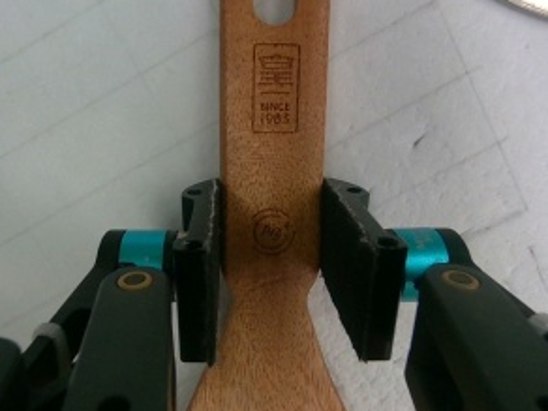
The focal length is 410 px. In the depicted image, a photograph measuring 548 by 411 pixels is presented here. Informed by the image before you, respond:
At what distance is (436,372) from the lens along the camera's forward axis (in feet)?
0.22

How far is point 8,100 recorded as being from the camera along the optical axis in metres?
0.10

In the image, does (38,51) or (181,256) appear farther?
(38,51)

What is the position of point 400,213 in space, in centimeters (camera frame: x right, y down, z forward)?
(3.3, 0.2, 11.1)

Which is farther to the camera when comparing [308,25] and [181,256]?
[308,25]

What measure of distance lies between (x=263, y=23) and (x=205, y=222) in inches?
1.73

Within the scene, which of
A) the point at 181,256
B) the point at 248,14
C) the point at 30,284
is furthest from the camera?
the point at 30,284

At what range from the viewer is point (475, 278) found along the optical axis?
68mm

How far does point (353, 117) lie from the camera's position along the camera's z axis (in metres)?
0.10

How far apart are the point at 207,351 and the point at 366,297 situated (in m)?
0.03

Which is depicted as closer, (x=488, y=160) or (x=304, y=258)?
(x=304, y=258)

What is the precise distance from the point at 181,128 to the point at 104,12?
0.109 ft

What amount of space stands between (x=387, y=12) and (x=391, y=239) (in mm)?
62

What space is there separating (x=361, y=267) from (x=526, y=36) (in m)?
0.08

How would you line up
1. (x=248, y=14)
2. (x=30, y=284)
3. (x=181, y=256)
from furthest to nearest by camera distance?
1. (x=30, y=284)
2. (x=248, y=14)
3. (x=181, y=256)

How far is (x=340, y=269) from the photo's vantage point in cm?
8.0

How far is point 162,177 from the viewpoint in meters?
0.10

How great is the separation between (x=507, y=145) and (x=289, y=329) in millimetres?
73

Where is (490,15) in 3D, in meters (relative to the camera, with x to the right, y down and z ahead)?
(0.052, -0.046, 0.104)

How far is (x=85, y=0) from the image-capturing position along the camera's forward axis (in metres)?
0.09

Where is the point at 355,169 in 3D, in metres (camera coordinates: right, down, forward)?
(0.021, -0.009, 0.108)

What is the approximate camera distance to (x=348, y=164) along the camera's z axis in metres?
0.11

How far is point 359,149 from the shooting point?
107 millimetres
